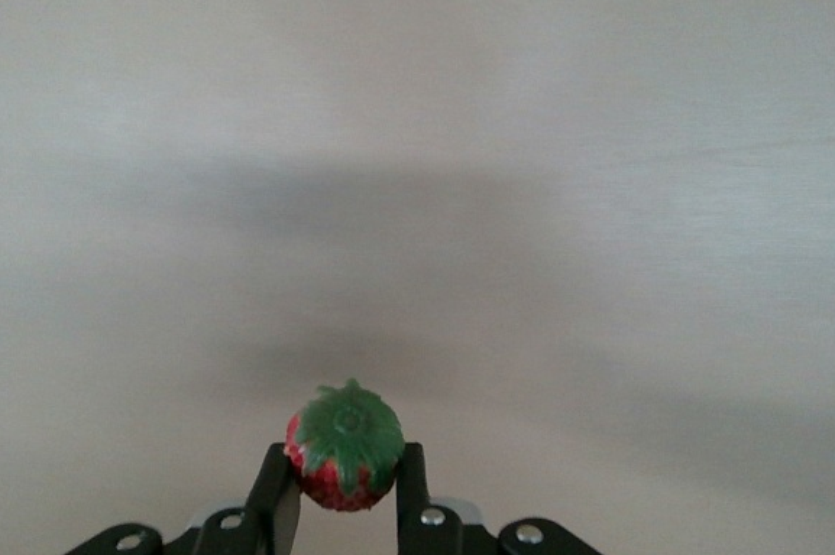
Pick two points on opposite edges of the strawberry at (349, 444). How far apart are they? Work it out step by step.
Real size ≈ 3.1 cm
Edges: (306, 492), (387, 403)
Size in the image = √((387 - 306)² + (492 - 403)²) = 120 px
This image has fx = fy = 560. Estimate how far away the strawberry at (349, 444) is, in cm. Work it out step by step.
Depth = focal length · real size / size in the image = 560 · 3.1 / 120 = 14.5 cm
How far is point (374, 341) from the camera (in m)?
0.27
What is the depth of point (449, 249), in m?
0.26
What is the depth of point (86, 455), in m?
0.33
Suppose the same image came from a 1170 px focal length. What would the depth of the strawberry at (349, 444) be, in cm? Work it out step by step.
Depth = focal length · real size / size in the image = 1170 · 3.1 / 120 = 30.2 cm
